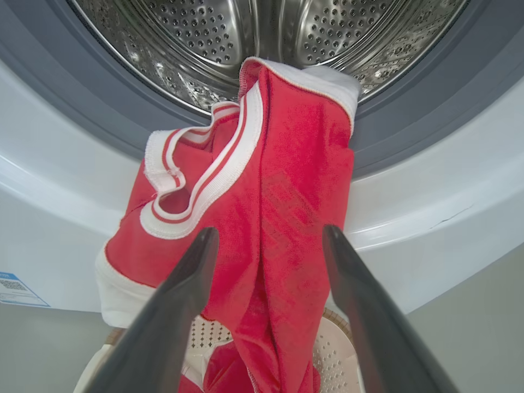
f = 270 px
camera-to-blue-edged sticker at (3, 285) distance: 340 mm.
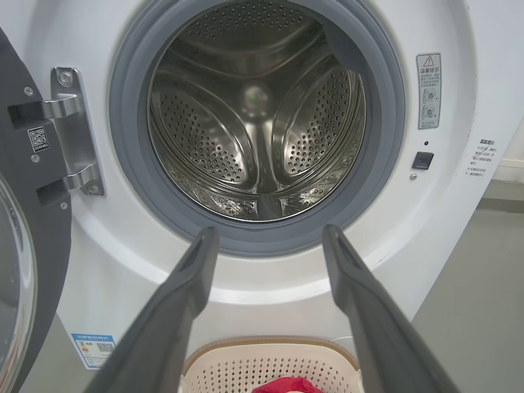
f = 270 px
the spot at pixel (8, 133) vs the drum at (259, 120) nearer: The spot at pixel (8, 133).
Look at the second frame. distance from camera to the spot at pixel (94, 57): 272 mm.
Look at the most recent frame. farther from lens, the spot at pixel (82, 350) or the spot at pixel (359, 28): The spot at pixel (82, 350).
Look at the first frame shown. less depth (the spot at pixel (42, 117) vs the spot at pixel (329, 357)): The spot at pixel (42, 117).
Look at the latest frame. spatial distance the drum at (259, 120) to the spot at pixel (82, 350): 601 mm.
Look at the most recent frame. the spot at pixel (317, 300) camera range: 418 mm.
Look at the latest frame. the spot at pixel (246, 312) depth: 422 mm.
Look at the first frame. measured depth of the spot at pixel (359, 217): 247 mm.
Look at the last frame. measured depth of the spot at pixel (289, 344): 451 mm.
